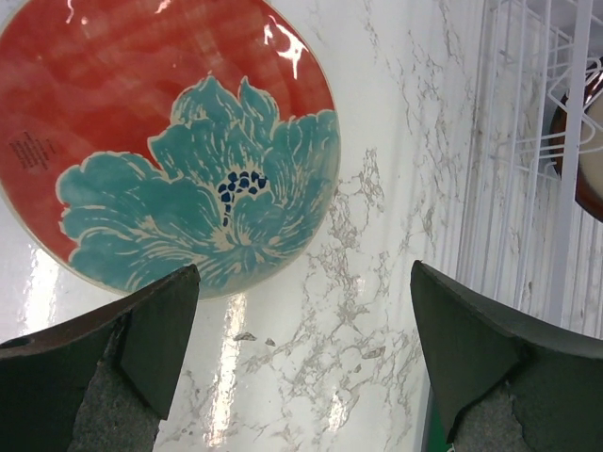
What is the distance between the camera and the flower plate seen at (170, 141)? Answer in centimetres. 24.3cm
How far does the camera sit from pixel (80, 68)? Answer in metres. 0.214m
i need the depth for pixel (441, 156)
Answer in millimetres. 372mm
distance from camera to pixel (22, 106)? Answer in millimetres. 197mm
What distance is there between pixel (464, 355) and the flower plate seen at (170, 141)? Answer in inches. 8.5in
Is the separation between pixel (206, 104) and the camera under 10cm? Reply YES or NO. NO
